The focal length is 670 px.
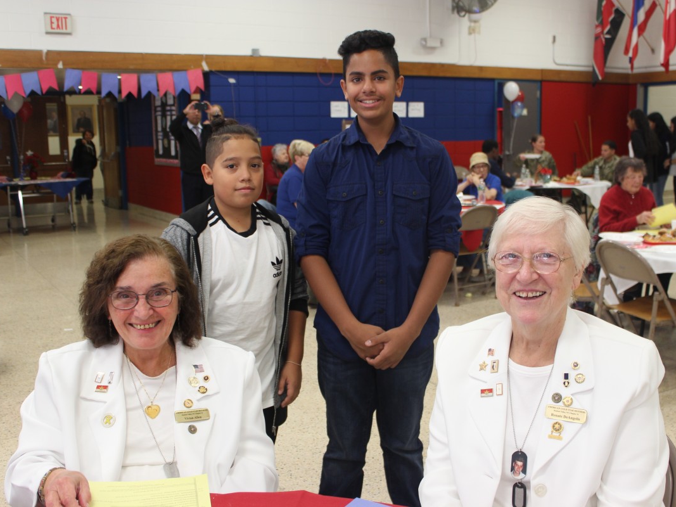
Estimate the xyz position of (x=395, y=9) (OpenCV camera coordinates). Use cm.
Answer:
(87, -372, 1019)

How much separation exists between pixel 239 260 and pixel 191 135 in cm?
640

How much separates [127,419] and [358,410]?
779 millimetres

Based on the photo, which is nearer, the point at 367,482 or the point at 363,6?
the point at 367,482

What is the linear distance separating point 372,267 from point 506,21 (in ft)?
34.6

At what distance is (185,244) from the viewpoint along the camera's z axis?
6.23 ft

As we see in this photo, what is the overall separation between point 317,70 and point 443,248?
25.9ft

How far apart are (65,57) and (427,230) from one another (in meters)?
7.19

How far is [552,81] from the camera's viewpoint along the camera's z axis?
40.0 ft

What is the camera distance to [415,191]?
2028 mm

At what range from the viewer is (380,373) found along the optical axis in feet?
6.91

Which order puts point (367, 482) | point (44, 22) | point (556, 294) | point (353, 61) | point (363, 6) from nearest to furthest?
point (556, 294)
point (353, 61)
point (367, 482)
point (44, 22)
point (363, 6)

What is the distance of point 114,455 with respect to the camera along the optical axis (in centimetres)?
154

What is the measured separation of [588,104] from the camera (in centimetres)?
1289

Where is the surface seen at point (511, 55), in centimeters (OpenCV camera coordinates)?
(301, -344, 1157)

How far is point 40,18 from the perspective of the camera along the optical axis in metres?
7.78

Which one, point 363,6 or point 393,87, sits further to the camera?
point 363,6

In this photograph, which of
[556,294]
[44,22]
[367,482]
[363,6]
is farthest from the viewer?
[363,6]

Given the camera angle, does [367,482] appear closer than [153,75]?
Yes

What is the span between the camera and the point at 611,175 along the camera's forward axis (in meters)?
9.31

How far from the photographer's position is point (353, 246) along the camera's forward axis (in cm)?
205

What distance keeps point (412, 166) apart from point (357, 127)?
21 centimetres

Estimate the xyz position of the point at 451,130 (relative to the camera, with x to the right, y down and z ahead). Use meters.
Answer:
(1.90, -2.05, 11.15)
